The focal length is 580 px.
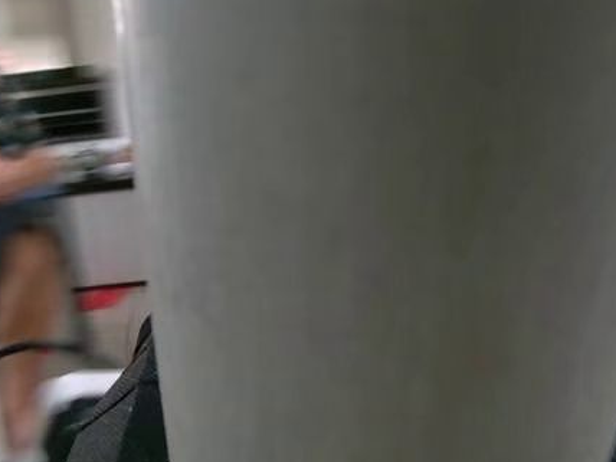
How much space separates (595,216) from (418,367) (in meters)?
0.019

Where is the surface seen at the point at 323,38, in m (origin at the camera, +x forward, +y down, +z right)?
(0.043, -0.014, 0.001)

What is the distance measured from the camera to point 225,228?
0.166ft

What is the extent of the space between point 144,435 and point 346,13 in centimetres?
5.0

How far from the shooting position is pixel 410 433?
0.174 ft

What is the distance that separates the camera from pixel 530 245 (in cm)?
4.7

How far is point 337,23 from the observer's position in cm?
4.3

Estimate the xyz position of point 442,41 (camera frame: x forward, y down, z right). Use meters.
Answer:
(0.043, -0.014, 0.010)

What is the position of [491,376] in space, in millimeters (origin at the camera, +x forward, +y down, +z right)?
(51, 13, 16)

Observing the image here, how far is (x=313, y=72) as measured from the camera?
4.4 centimetres

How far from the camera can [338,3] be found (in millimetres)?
42

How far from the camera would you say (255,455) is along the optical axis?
5.6cm

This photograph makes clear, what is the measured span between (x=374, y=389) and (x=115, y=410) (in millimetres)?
37

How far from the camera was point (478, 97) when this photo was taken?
0.143 feet

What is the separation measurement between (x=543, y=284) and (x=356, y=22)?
0.026 m

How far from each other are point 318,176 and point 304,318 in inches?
0.50

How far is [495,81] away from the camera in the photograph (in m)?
0.043
